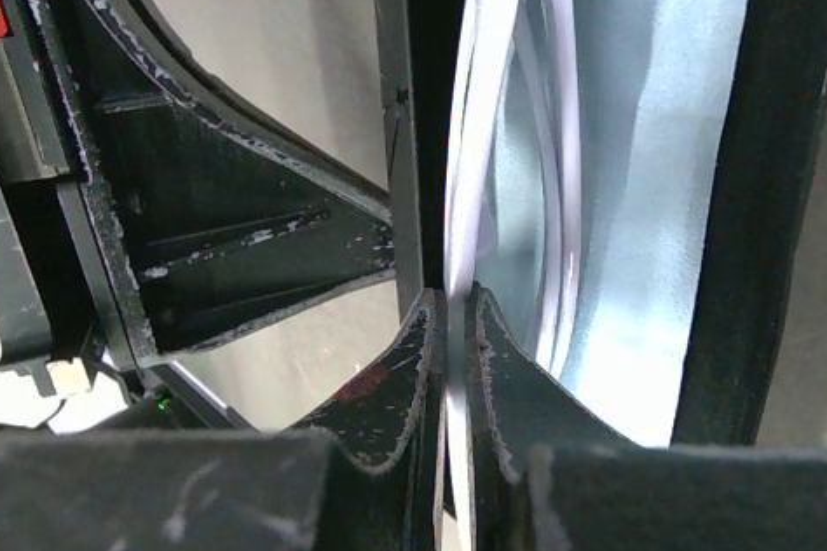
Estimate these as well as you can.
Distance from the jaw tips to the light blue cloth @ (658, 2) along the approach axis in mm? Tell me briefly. Around 36mm forward.
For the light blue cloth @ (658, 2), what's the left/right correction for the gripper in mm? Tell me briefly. From here, 39mm to the right.
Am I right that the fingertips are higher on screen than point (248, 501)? Yes.
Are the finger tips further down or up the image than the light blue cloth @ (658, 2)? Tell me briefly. In the image, the finger tips appear further down.
